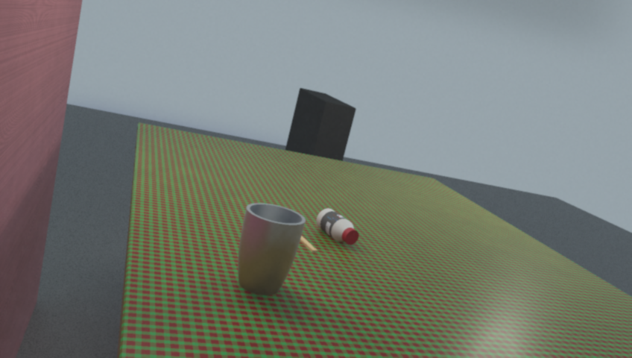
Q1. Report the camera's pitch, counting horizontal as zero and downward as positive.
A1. 12 deg.

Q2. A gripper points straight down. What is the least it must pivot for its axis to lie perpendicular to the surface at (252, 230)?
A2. 89 deg.

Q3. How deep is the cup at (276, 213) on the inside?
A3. 0.107 metres.

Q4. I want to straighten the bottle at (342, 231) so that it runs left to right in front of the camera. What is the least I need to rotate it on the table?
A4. 59 deg.

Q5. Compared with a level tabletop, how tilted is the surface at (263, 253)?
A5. 86 deg.

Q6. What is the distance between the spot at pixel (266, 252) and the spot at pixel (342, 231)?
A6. 0.332 metres.

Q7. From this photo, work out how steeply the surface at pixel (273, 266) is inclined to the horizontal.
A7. 83 deg.

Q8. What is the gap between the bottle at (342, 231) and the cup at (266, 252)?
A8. 0.246 metres.

